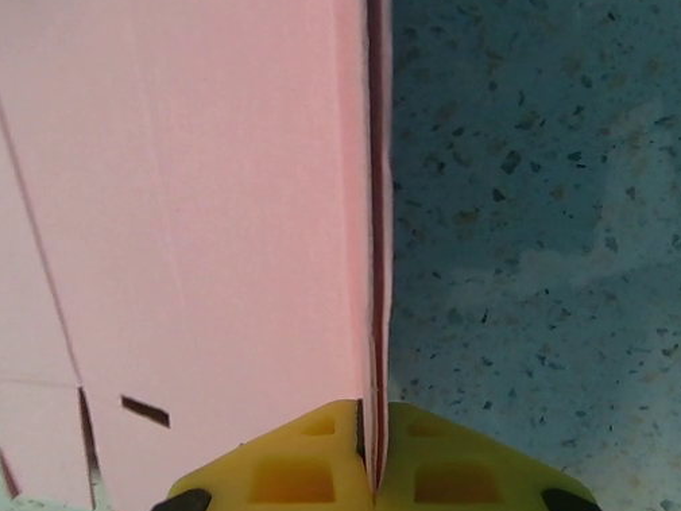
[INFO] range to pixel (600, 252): 112 millimetres.
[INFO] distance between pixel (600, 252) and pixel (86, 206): 122 millimetres.
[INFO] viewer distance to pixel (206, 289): 127 millimetres.
